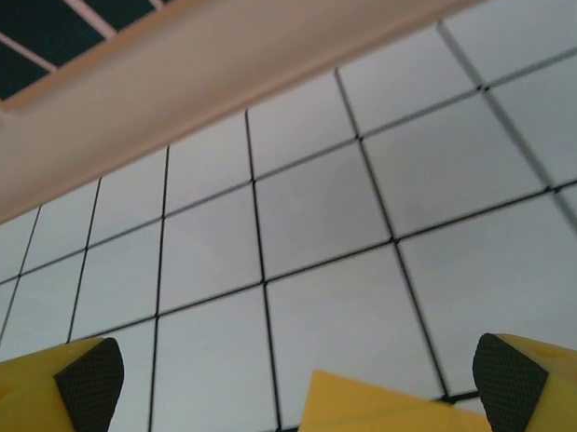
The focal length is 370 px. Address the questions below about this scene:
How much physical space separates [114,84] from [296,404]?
0.348 meters

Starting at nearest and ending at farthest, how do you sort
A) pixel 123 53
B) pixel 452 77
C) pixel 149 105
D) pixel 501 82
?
pixel 501 82
pixel 452 77
pixel 123 53
pixel 149 105

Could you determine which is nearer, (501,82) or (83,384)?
(83,384)

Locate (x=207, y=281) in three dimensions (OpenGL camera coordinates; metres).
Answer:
(-0.066, -0.054, -0.300)

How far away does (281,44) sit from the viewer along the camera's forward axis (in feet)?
1.204

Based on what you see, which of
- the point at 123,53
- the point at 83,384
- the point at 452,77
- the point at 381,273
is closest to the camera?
the point at 83,384

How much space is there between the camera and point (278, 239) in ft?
0.956

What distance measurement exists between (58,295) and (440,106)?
398 mm

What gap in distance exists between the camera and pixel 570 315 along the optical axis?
0.627ft

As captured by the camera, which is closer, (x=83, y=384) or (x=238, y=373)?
(x=83, y=384)

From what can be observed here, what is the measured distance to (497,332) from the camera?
0.659 feet

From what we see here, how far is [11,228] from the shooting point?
0.470m

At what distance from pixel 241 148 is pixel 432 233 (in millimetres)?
200

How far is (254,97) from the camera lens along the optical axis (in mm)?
394

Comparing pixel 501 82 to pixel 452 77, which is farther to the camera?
pixel 452 77

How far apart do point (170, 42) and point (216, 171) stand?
131 millimetres

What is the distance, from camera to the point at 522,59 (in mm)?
280

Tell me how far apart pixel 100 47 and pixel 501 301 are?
0.391m

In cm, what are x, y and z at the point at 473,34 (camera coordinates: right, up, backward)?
(15.7, 15.4, -31.2)

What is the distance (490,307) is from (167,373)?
0.227 meters

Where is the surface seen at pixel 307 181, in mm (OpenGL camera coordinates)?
(16, 29, -308)

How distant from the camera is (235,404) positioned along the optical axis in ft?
0.791

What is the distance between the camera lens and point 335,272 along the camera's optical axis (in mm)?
258
